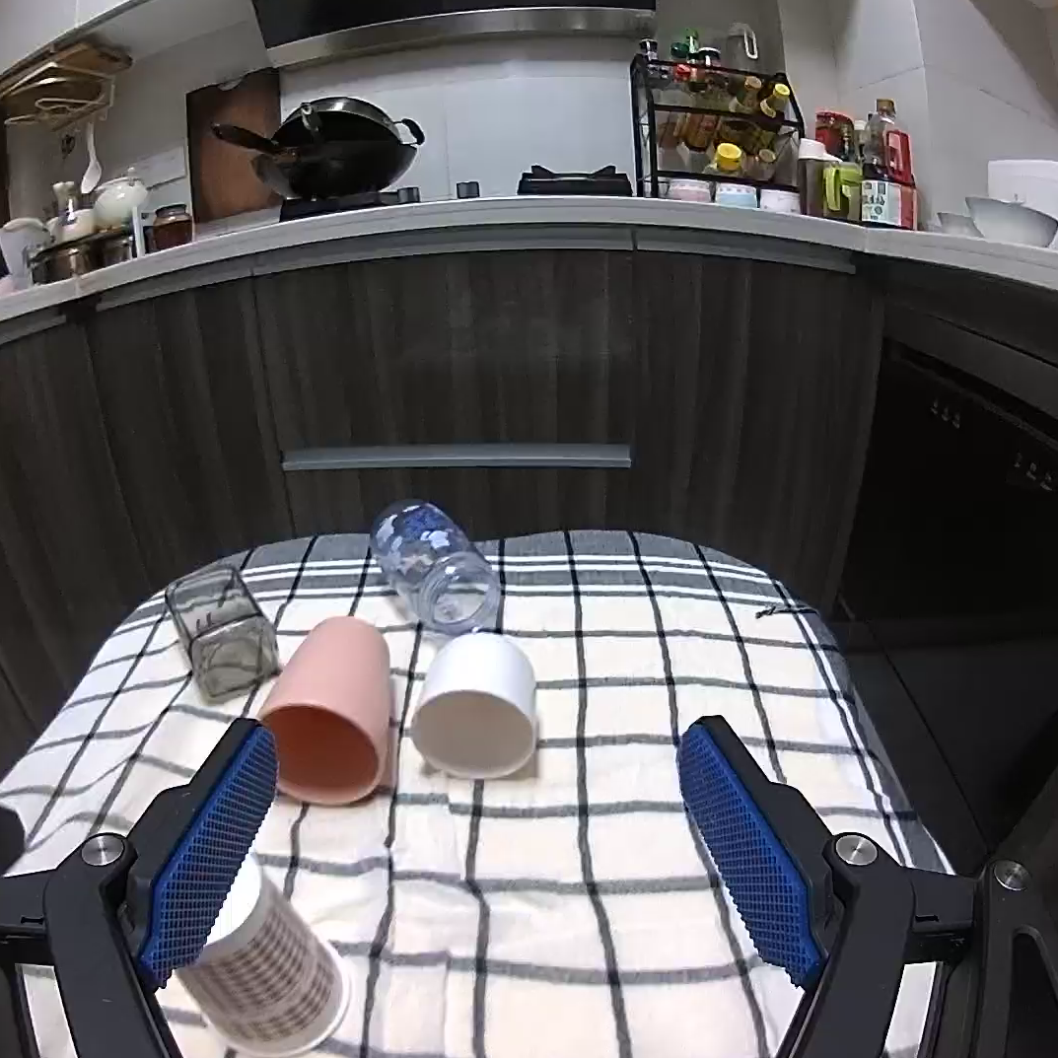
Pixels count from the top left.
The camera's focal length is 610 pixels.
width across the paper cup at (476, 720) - 5.9 centimeters.
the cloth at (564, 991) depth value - 21.3 centimeters.
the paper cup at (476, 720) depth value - 30.8 centimeters.
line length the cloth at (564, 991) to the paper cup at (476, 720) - 14.5 centimeters.
